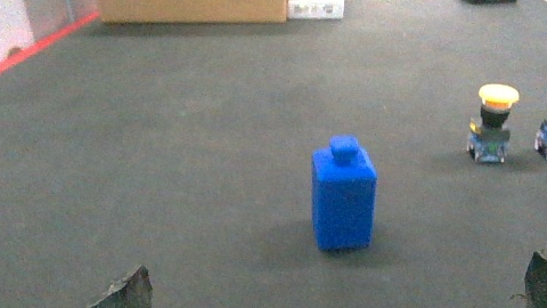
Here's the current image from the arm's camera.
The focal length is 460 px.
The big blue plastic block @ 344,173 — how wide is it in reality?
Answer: Around 0.049m.
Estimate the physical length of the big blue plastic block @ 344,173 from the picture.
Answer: Around 0.094m.
